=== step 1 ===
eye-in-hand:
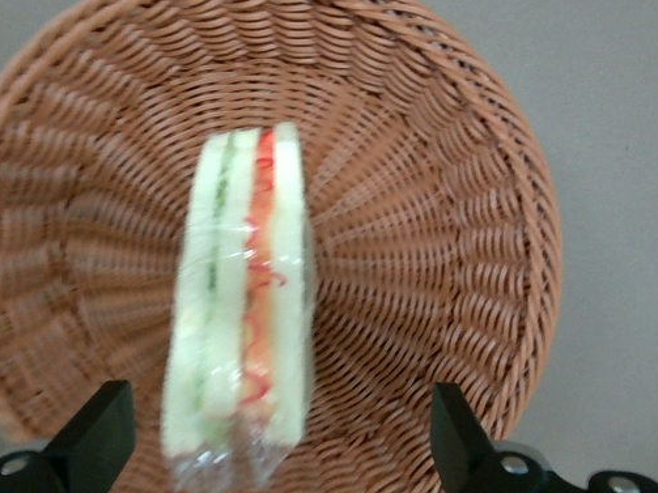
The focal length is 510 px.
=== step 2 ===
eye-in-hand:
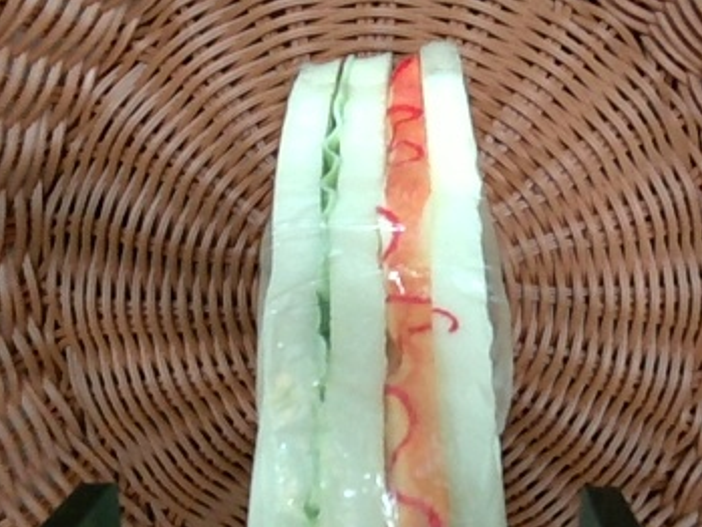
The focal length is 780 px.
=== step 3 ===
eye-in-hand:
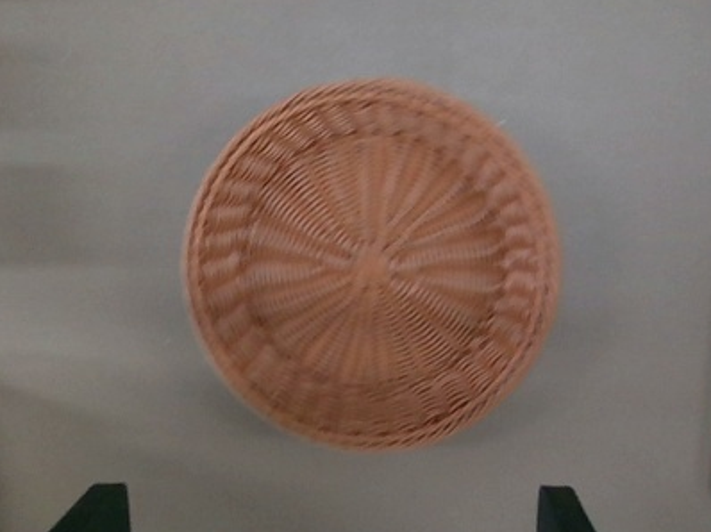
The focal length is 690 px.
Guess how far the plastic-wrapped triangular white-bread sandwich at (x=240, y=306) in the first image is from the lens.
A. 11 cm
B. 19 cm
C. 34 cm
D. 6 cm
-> B
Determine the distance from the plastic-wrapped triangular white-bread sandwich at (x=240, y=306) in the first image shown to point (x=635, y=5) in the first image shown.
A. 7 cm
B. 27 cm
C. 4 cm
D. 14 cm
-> B
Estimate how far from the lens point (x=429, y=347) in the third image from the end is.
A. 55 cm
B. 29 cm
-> B
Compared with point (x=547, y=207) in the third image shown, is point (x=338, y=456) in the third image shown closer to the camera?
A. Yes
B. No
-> B
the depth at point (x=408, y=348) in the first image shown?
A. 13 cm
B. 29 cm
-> B
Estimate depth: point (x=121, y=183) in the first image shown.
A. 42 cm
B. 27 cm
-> B
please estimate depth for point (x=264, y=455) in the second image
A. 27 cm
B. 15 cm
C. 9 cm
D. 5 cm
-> B
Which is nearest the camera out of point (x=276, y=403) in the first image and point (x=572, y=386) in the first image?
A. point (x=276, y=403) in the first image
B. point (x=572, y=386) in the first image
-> A
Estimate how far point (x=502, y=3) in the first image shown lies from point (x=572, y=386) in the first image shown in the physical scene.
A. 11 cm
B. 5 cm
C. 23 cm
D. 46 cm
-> C
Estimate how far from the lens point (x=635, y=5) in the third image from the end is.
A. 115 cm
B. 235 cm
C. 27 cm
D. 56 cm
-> C
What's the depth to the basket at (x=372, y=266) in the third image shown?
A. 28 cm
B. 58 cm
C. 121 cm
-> B
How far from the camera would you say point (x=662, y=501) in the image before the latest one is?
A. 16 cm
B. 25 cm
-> B
